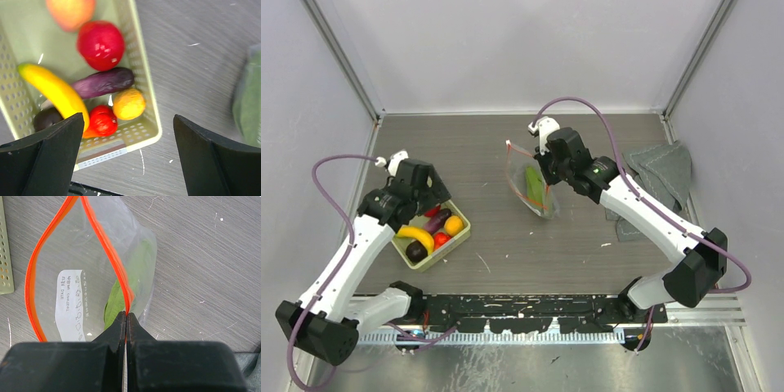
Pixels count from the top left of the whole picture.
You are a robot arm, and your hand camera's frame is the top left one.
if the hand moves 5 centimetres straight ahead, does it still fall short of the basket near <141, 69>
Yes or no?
Yes
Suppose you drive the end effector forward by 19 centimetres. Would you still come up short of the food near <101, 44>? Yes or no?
No
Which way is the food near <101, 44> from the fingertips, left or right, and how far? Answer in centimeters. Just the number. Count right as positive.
-4.0
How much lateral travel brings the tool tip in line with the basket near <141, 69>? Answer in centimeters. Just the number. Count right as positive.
+1.8
